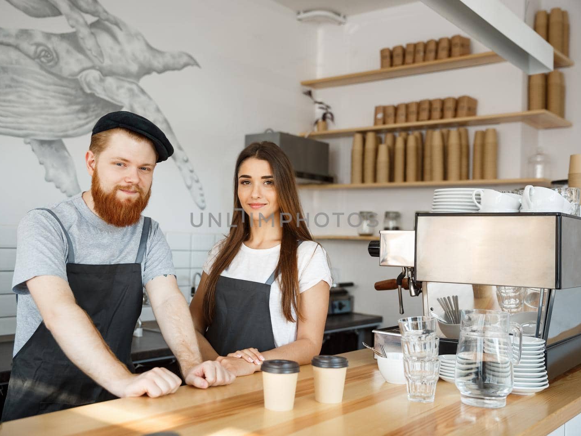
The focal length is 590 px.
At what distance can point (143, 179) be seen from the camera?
5.86ft

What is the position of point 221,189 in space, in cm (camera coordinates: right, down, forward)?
(-49, -20, 417)

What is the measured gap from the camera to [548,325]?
62.3 inches

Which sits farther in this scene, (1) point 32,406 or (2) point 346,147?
(2) point 346,147

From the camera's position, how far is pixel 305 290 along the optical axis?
2.05 metres

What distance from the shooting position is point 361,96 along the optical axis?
484 centimetres

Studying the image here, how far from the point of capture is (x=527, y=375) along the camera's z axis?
1488 millimetres

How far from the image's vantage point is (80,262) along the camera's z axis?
5.72ft

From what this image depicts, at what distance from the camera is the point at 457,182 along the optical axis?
412 centimetres

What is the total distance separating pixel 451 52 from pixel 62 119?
2.72m

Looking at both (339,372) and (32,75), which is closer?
(339,372)

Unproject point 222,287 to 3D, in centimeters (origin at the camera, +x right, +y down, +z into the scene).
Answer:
(-25, 26, 216)

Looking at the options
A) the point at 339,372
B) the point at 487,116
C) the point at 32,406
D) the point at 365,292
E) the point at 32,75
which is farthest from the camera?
the point at 365,292

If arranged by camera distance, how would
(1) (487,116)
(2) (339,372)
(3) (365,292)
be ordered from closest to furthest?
1. (2) (339,372)
2. (1) (487,116)
3. (3) (365,292)

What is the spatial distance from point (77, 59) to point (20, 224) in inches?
74.1

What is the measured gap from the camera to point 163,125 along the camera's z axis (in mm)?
3711

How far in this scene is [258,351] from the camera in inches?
79.0

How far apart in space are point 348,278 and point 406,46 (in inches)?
74.1

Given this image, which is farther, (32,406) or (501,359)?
(32,406)

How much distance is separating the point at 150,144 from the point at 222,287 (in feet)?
2.09

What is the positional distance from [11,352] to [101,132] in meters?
1.36

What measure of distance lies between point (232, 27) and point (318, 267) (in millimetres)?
2756

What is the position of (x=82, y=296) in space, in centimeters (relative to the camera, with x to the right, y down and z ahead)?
(-62, 23, 175)
